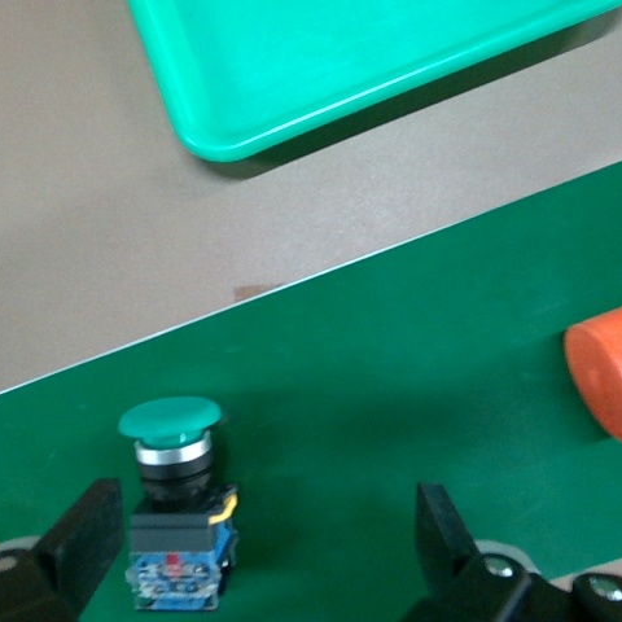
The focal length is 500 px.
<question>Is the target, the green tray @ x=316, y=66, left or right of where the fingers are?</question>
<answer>I'd say right.</answer>
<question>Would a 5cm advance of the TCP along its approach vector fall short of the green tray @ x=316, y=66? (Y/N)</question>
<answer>Y</answer>
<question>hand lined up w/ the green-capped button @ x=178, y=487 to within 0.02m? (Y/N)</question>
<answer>N</answer>
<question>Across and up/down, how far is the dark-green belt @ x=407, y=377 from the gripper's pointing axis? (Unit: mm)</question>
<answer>Go 52mm right and 28mm up.</answer>
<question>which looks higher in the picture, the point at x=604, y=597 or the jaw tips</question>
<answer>In the picture, the jaw tips appear higher than the point at x=604, y=597.</answer>
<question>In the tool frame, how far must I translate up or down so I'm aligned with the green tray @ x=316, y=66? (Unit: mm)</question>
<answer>Go 182mm up.</answer>
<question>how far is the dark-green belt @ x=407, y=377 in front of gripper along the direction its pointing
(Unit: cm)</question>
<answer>Estimated 4.4cm.</answer>
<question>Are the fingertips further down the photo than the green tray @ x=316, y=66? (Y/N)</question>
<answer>Y.</answer>
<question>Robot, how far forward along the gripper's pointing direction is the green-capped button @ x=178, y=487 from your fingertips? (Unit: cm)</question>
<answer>Still 1.8cm.</answer>
